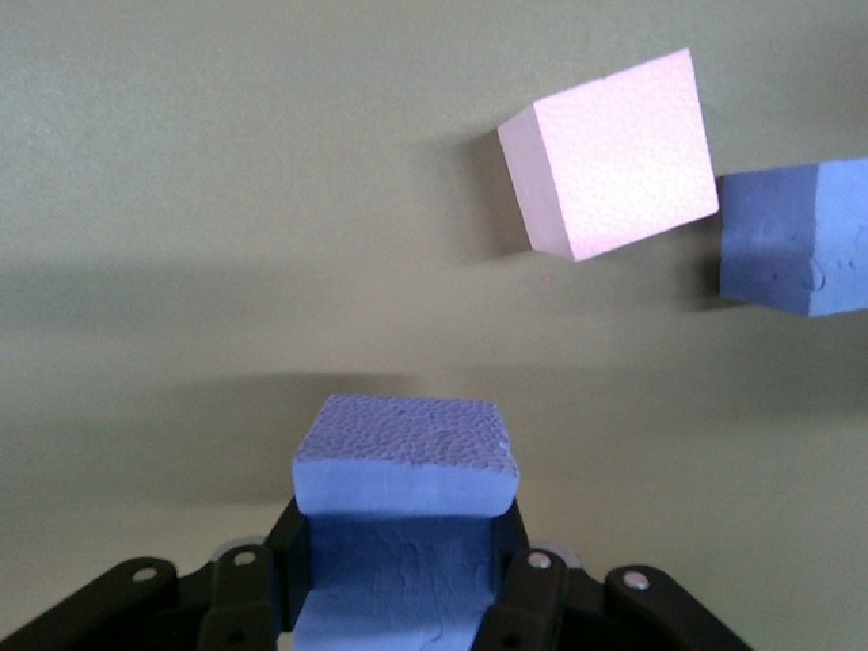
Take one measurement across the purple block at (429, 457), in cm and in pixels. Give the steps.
Physical size ≈ 5.6 cm
Edge pixels: (296, 454), (513, 459)
Size in the image = √((513 − 296)² + (459 − 454)²) = 217 px
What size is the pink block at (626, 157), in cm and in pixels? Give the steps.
Physical size ≈ 7.9 cm
Edge pixels: (517, 195), (704, 130)
Size in the image = √((704 − 517)² + (195 − 130)²) = 198 px
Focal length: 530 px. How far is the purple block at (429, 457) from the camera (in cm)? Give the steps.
Depth = focal length × physical size / size in the image = 530 × 5.6 / 217 = 13.7 cm
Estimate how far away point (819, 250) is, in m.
0.210
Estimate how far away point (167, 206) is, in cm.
23.5
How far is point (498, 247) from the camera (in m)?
0.255
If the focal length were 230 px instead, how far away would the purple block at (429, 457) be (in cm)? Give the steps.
Depth = focal length × physical size / size in the image = 230 × 5.6 / 217 = 5.9 cm
